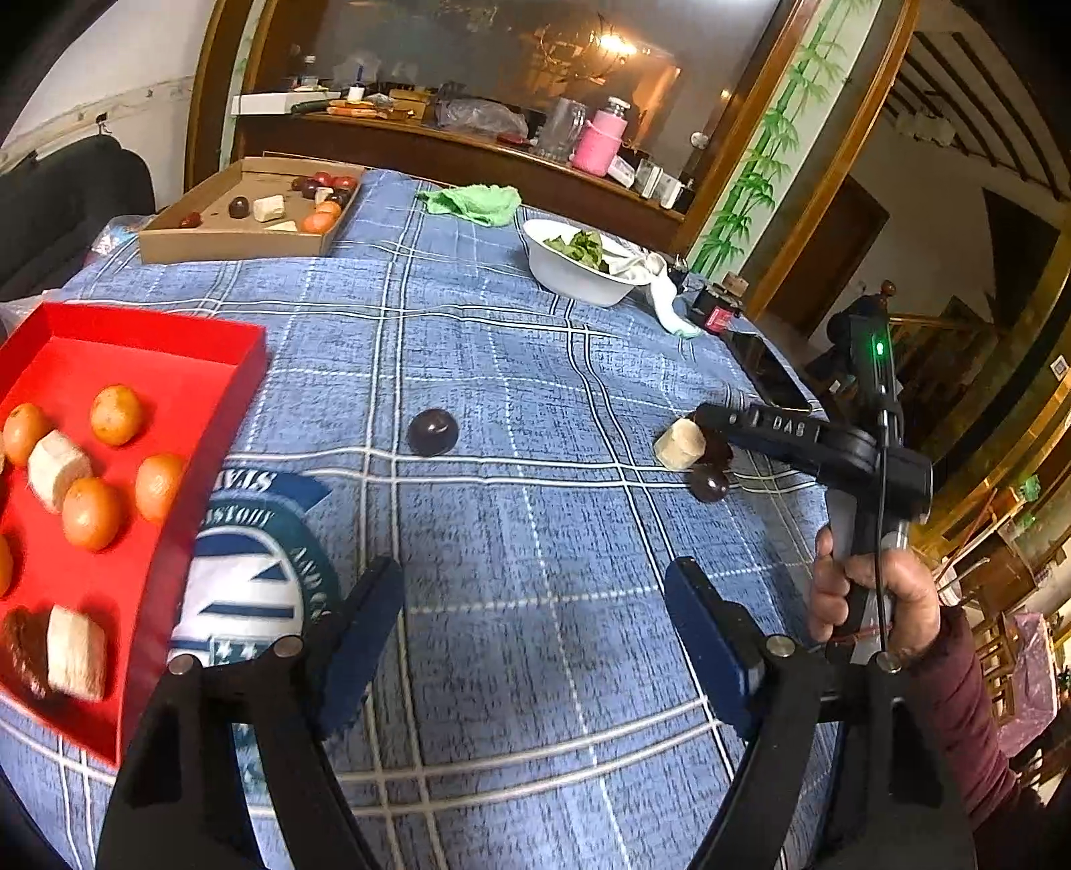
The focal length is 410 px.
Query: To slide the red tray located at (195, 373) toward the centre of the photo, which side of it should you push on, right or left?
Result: left
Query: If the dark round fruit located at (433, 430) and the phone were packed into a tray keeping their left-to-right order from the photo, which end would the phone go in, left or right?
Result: right
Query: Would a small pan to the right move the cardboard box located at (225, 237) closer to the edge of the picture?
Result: yes
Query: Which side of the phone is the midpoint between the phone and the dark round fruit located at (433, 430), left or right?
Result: left
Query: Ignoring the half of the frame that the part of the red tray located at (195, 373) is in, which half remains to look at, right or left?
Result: right
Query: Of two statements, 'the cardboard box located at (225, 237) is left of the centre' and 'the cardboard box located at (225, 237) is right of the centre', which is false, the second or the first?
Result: the second
